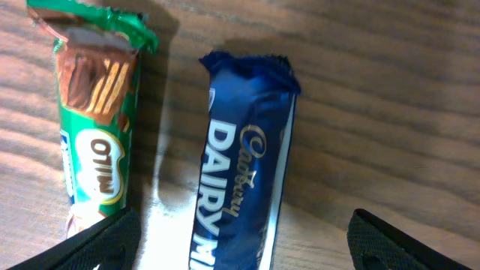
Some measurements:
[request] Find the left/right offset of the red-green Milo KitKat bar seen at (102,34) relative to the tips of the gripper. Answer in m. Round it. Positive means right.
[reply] -0.04
